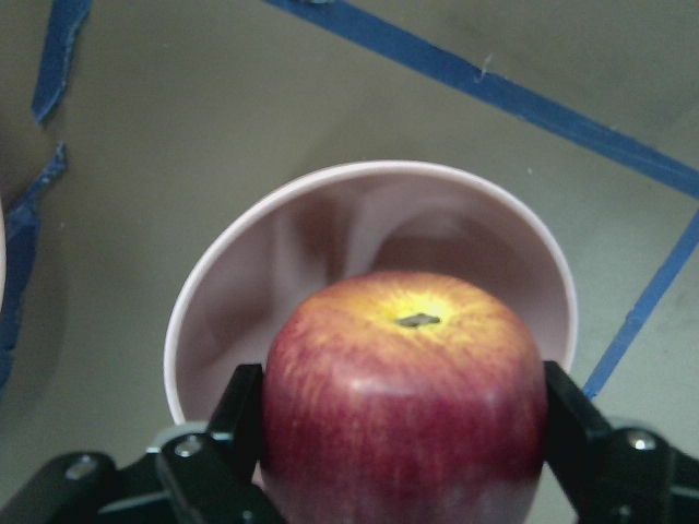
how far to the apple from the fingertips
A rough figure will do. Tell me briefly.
It's 48 mm.
